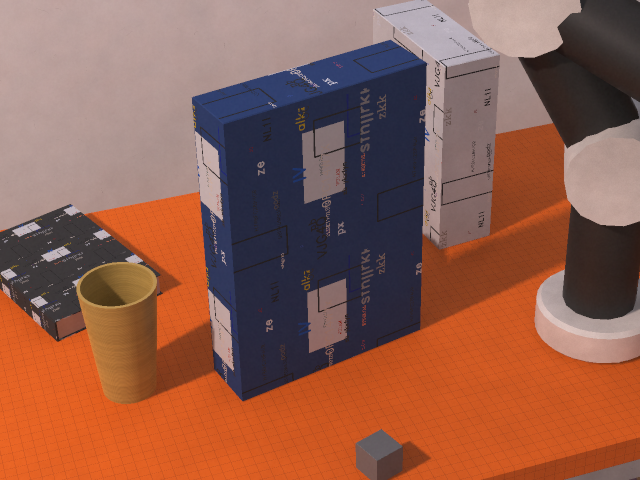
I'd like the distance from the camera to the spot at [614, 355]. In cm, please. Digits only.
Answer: 120.8
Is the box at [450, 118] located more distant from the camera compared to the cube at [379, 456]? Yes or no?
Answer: yes
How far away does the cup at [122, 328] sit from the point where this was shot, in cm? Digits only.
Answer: 112.9
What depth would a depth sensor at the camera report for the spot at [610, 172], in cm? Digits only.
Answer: 111.5
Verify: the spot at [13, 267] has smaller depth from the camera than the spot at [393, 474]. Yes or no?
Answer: no
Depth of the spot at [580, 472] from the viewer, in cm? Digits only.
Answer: 113.6
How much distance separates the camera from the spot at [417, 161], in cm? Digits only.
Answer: 115.9
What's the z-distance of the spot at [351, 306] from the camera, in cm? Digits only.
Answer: 120.0
